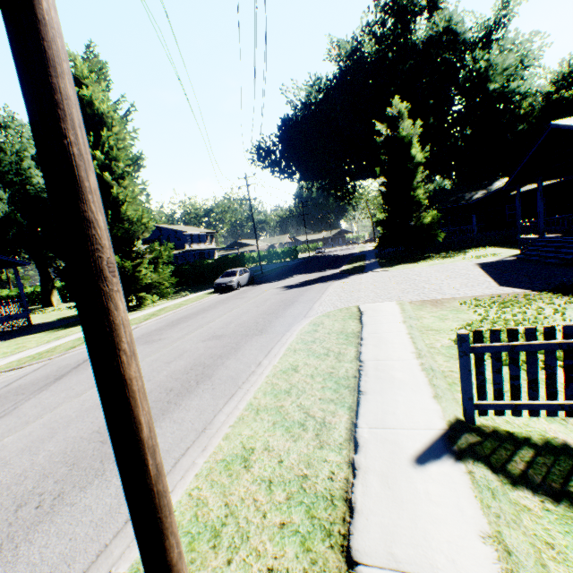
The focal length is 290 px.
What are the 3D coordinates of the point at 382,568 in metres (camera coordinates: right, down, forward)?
(0.77, 2.26, 2.29)

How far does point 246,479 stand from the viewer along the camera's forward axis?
11.2 feet

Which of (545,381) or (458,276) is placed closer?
(545,381)

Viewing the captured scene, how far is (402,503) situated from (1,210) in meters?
39.0

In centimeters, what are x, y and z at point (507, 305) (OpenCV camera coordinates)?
(650, 57, 844)

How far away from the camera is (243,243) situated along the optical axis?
77.3 m

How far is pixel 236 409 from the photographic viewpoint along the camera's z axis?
500 cm

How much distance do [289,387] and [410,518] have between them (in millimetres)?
3053

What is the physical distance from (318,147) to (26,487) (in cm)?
4820

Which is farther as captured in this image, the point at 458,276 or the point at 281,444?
the point at 458,276

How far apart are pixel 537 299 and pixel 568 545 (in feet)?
28.1

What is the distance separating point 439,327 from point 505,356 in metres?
2.16

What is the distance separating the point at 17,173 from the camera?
29234mm

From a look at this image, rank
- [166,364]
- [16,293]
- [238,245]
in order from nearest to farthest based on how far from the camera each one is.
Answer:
[166,364]
[16,293]
[238,245]

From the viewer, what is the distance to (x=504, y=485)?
2.97m

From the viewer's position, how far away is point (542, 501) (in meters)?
2.83

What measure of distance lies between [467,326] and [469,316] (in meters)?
0.91

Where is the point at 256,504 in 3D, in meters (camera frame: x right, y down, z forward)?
(-0.32, 2.32, 3.05)

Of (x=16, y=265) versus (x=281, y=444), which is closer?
(x=281, y=444)

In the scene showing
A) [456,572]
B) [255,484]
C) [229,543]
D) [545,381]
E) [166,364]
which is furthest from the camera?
[166,364]

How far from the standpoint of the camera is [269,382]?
582 cm

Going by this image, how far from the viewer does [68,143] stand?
1301mm

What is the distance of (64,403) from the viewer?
6.59m
